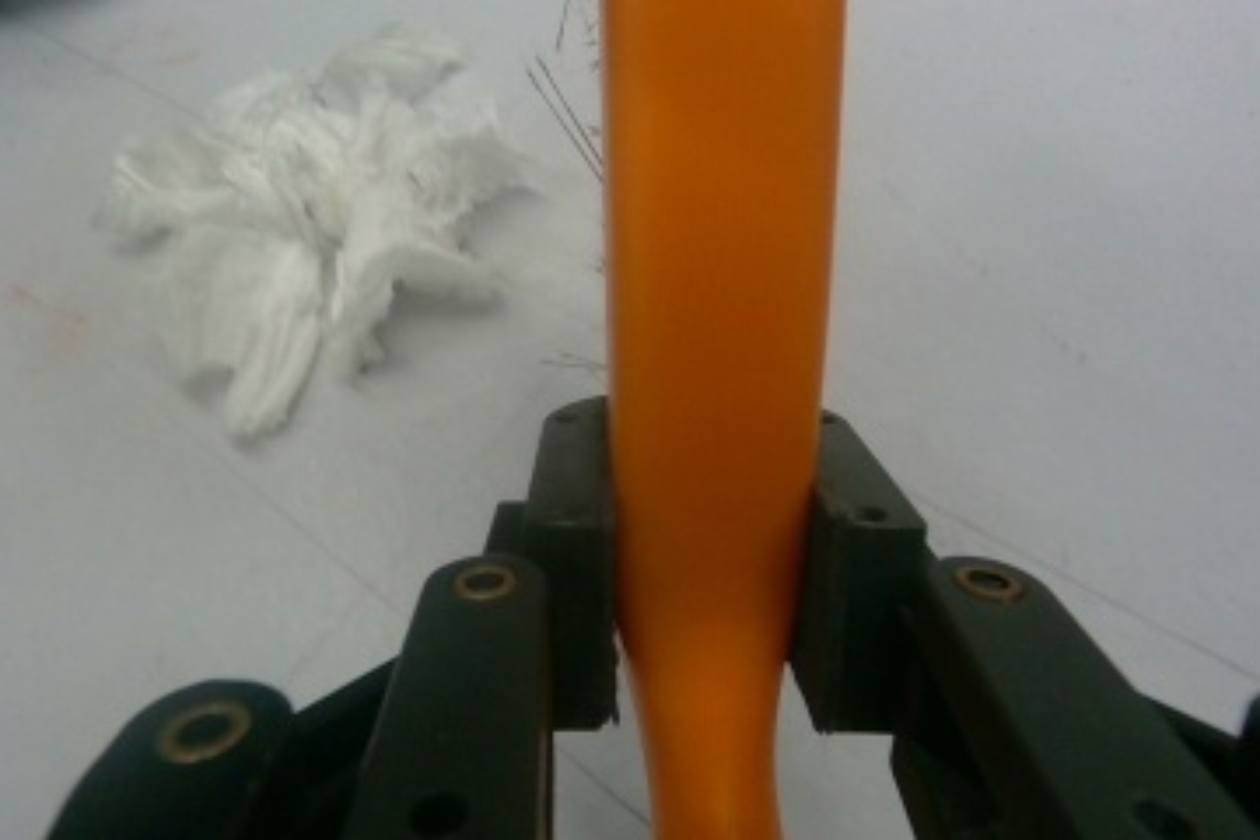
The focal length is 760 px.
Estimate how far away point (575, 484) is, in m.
0.084
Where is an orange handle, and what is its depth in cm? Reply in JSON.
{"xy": [722, 64], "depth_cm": 6.9}
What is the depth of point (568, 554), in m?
0.076
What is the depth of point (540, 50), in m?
0.283
